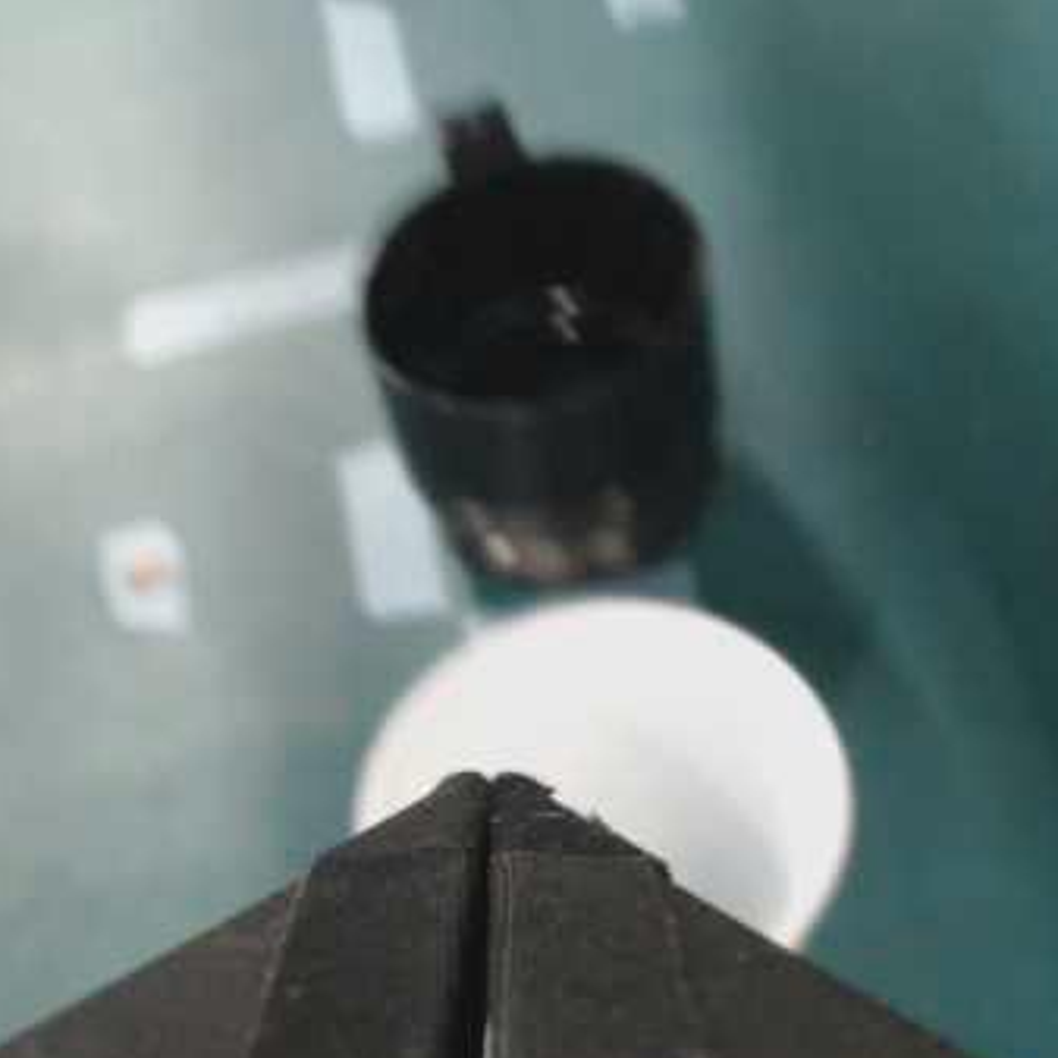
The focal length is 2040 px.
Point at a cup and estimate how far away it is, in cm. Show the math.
Location: (532, 299)
Edges: (520, 146), (558, 581)
Apparent size = √((558 - 520)² + (581 - 146)²) = 437 px
True size ≈ 8.8 cm
Depth = focal length × true size / apparent size = 2040 × 8.8 / 437 = 41.1 cm
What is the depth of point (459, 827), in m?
0.14
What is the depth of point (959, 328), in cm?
45.6
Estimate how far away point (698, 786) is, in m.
0.37
